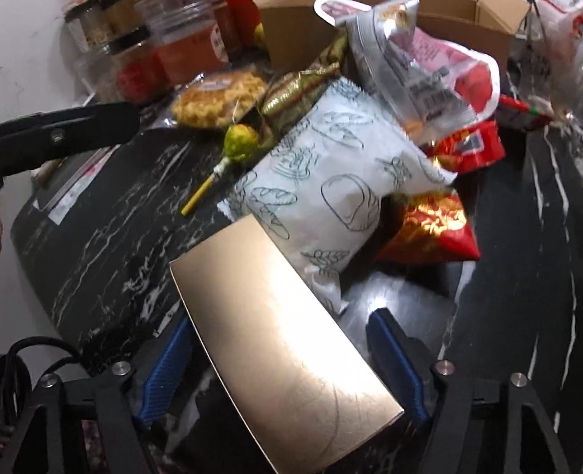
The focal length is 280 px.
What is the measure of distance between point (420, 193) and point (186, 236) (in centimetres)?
13.8

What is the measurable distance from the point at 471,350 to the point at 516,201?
10.8 cm

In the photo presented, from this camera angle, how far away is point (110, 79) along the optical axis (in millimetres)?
289

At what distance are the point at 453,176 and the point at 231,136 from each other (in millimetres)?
141

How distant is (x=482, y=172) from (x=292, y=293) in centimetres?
16.3

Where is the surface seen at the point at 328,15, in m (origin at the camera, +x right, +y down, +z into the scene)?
(0.030, -0.172, 0.165)

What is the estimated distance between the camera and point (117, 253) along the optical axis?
172 millimetres

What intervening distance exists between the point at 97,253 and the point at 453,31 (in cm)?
32.6

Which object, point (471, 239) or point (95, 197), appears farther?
point (95, 197)

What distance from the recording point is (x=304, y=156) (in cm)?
12.1

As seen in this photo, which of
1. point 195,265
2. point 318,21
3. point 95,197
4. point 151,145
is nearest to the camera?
point 195,265

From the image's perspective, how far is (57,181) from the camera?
0.250m

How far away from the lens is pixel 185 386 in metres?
0.117

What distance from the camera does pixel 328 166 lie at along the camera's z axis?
0.369ft

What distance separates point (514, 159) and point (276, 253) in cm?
20.3

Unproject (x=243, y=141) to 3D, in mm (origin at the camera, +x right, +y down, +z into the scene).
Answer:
(-33, -65, 179)

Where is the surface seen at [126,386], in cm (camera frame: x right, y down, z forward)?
(-4.8, 4.5, 6.3)

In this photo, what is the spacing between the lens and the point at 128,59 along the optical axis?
0.249 metres

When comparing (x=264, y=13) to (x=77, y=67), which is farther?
(x=77, y=67)

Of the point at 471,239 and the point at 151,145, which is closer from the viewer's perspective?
the point at 471,239

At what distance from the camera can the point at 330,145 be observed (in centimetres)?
11.5

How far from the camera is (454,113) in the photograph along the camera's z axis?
11.7cm

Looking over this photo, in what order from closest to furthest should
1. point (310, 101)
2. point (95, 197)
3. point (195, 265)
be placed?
point (195, 265) < point (310, 101) < point (95, 197)
